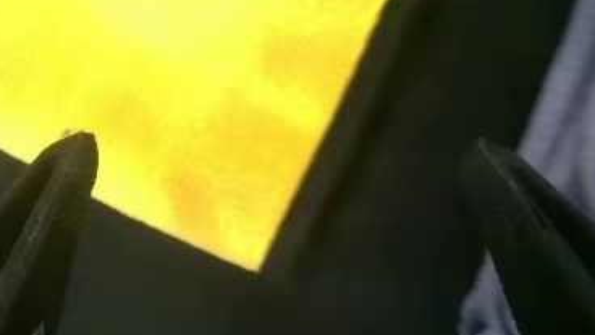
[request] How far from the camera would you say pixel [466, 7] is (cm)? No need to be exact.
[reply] The camera is 19 centimeters from pixel [466, 7].
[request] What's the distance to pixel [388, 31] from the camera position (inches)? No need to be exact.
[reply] About 7 inches from the camera.
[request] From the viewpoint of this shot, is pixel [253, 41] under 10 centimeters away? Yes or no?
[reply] no
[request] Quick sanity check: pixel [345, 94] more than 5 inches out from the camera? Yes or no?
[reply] yes
